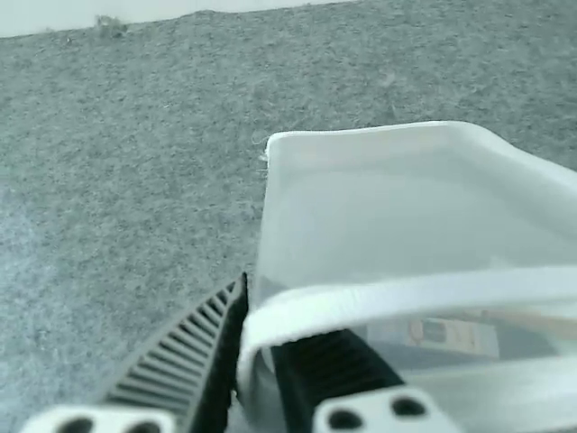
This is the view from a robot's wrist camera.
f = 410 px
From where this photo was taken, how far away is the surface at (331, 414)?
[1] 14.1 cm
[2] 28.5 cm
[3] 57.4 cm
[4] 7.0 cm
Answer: 4
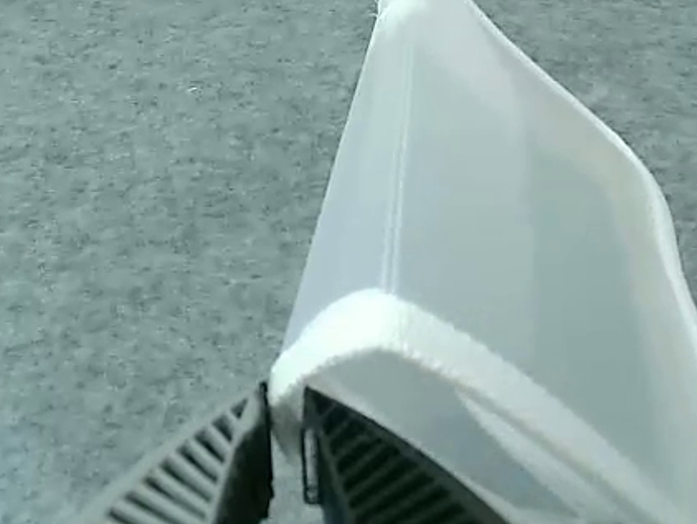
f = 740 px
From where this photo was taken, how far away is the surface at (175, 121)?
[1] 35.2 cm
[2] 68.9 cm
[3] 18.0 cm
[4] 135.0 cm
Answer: 1
